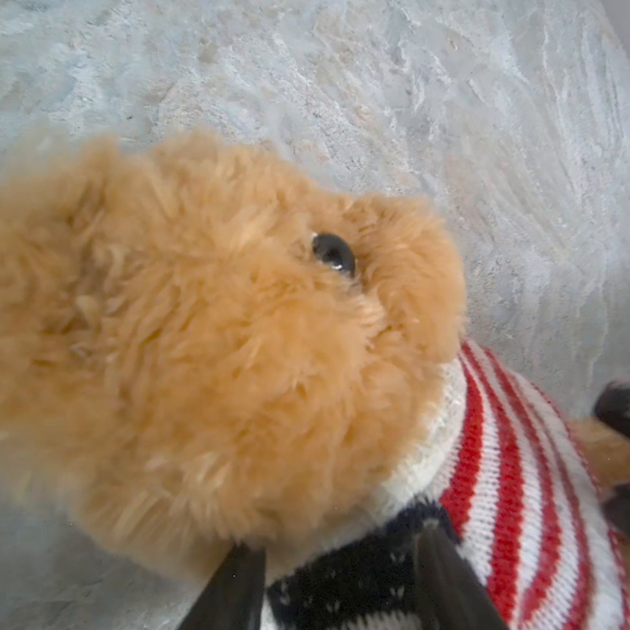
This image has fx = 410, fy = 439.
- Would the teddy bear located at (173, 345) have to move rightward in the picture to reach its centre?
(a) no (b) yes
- b
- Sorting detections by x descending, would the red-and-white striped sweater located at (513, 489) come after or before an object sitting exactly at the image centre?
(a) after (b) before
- b
